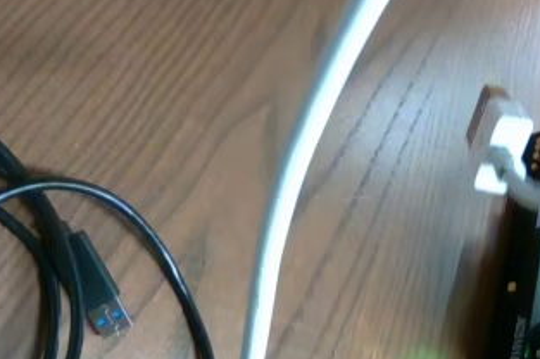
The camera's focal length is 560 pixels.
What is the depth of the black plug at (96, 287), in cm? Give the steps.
Actual span ≈ 4.0 cm
Edge pixels: (73, 233), (115, 333)
Span in pixels = √((115 - 73)² + (333 - 233)²) = 108 px
Distance = focal length × actual span / span in pixels = 560 × 4.0 / 108 = 20.7 cm
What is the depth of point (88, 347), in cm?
20.6
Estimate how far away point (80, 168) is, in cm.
21.8
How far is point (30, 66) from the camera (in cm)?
21.4
